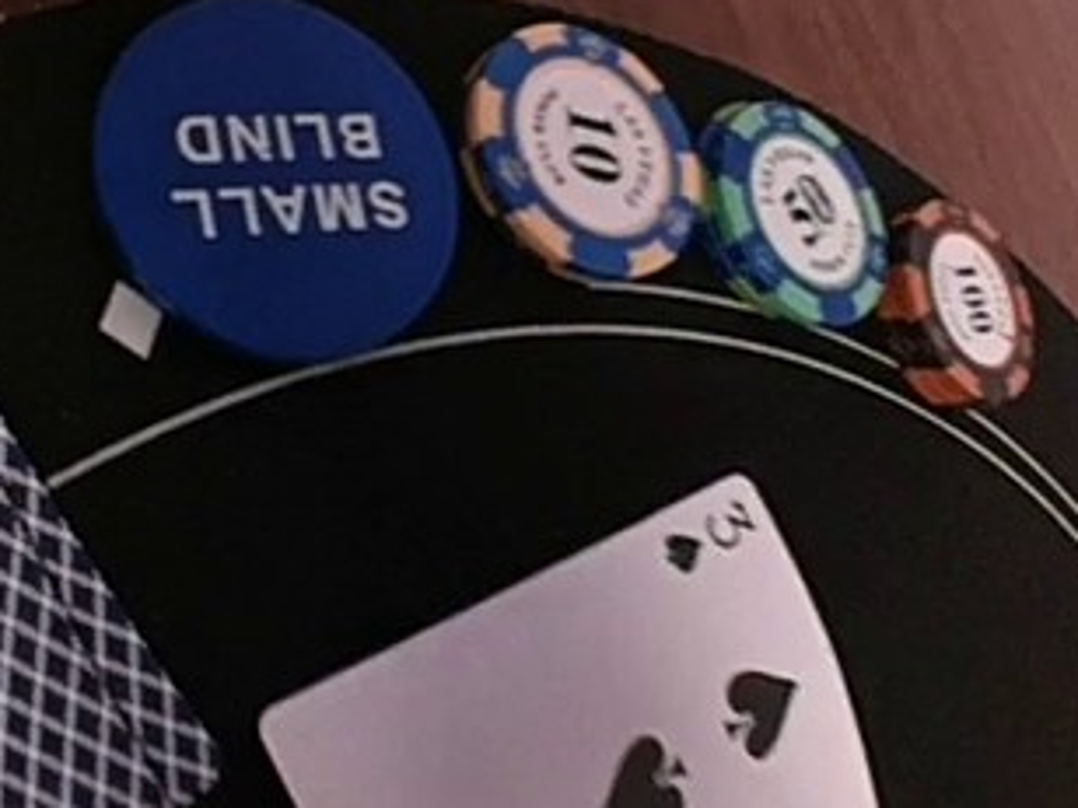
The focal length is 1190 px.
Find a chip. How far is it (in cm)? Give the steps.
Pixel: (582, 166)
Edges: (485, 62), (685, 247)
Span in the image = √((685 − 485)² + (247 − 62)²) = 272 px
Real span ≈ 4.0 cm
Distance from the camera = focal length × real span ÷ span in the image = 1190 × 4.0 ÷ 272 = 17.5 cm
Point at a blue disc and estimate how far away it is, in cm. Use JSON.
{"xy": [271, 159], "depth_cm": 13.6}
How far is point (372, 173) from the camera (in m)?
0.145
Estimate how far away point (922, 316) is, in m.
0.203
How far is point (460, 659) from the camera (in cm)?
14.2
